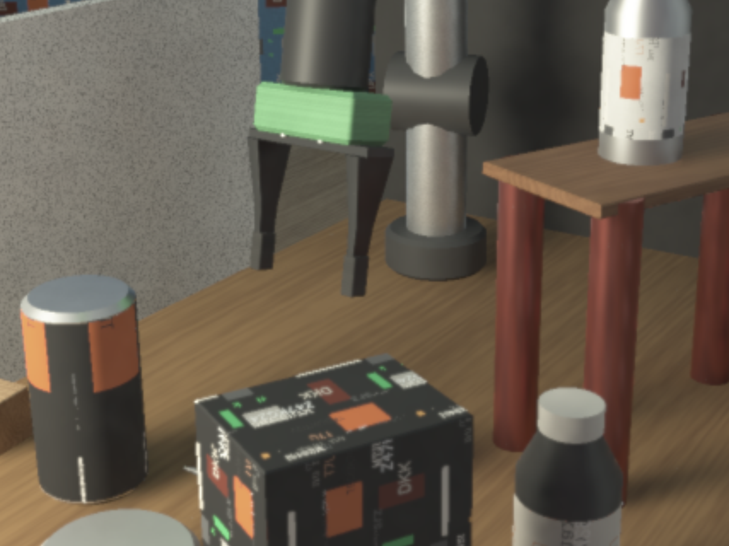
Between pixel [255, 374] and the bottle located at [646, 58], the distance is 35.8 centimetres.
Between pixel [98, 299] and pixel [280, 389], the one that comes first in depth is pixel [280, 389].
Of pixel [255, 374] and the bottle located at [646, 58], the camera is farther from pixel [255, 374].
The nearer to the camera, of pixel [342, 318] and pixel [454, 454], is pixel [454, 454].
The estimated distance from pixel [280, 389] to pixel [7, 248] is 62.0 centimetres.
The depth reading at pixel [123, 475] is 73.0 centimetres.
